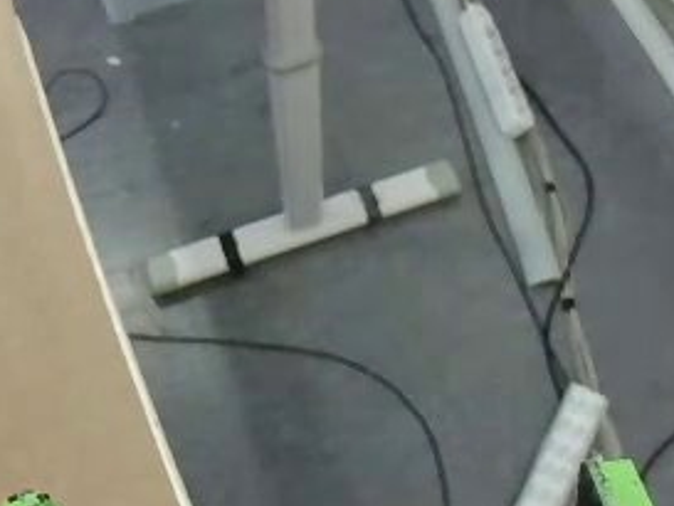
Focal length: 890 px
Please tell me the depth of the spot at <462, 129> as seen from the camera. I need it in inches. 58.1in
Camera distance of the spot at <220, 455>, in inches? 49.3in
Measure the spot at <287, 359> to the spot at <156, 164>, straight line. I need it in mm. 401mm
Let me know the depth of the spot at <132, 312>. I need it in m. 1.346m
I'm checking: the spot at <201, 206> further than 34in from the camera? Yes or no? yes
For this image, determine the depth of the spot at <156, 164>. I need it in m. 1.453m
